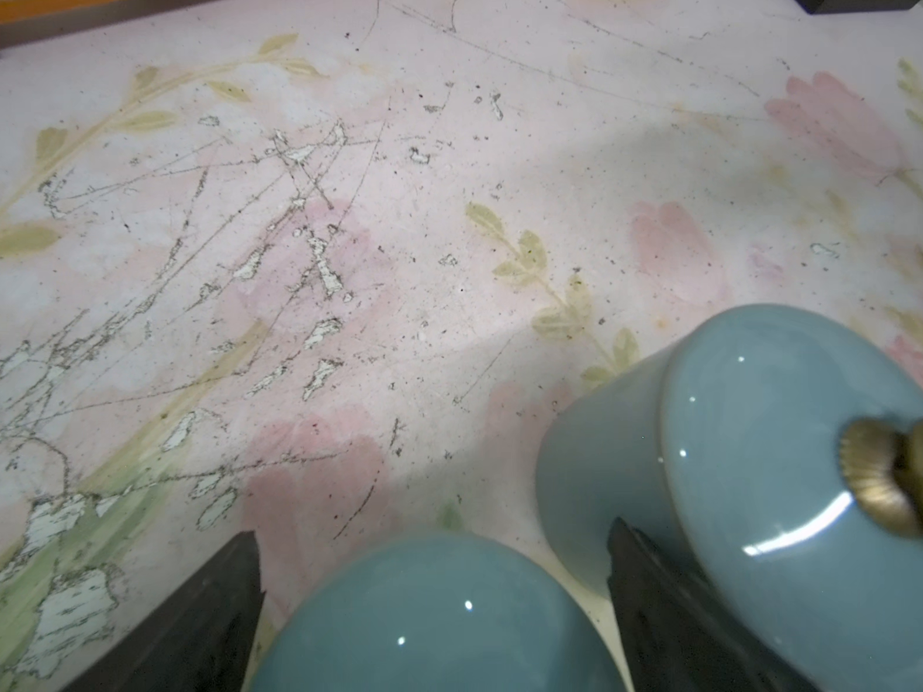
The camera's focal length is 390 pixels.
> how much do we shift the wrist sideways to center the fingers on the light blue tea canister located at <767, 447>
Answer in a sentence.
Compared with the fingertips, the light blue tea canister located at <767, 447> sits off to the side by 6.9 cm right.
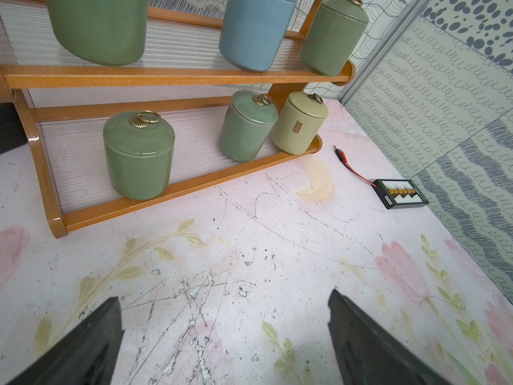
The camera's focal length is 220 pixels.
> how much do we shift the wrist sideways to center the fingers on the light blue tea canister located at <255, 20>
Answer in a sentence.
Compared with the fingertips, the light blue tea canister located at <255, 20> sits off to the side by 3.1 cm right.
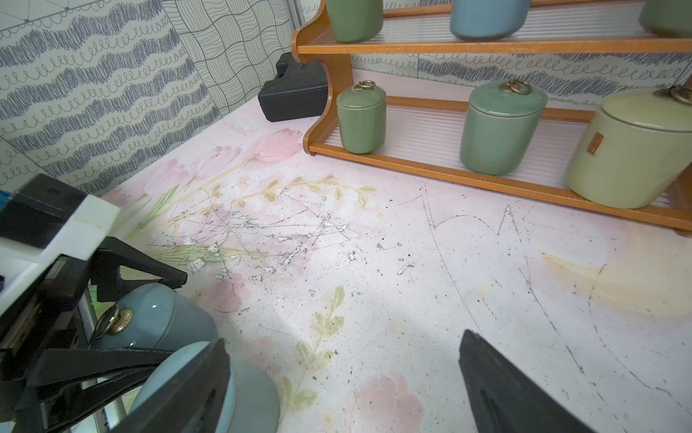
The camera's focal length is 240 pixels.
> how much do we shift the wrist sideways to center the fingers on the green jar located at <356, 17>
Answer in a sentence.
Compared with the fingertips, the green jar located at <356, 17> sits off to the side by 1.5 cm right.
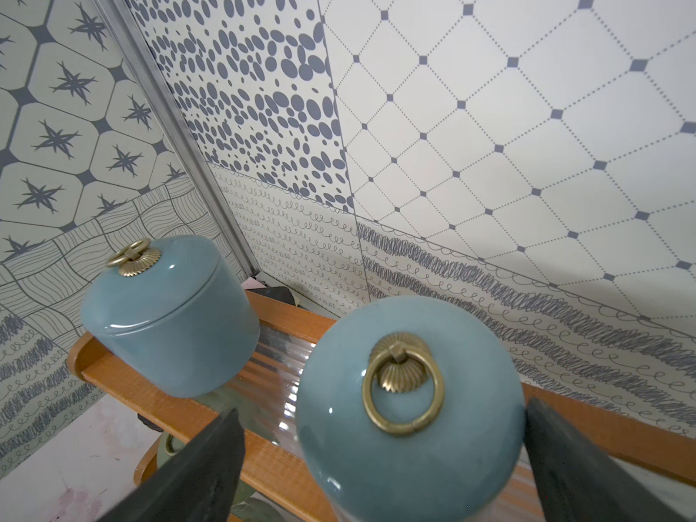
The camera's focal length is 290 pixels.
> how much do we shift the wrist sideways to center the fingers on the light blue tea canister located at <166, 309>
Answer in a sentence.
Compared with the fingertips, the light blue tea canister located at <166, 309> sits off to the side by 11.5 cm left.
